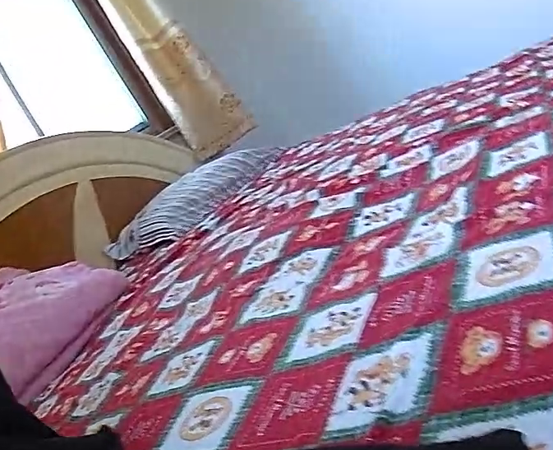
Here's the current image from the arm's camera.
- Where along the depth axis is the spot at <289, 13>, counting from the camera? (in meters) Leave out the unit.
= 2.44
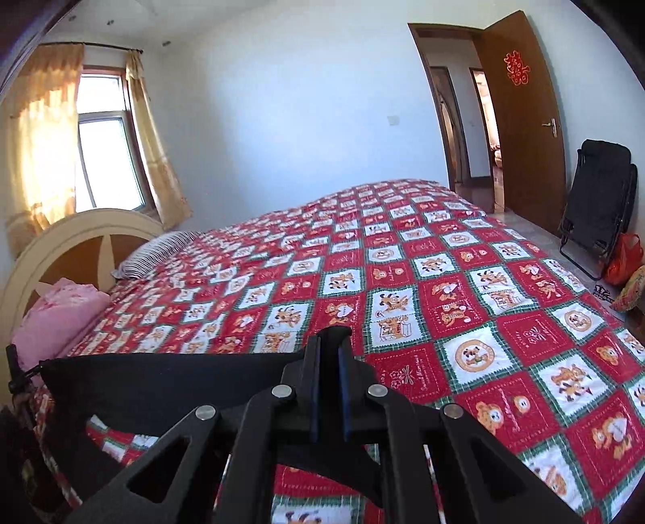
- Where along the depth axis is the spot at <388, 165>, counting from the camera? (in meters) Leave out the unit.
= 2.05
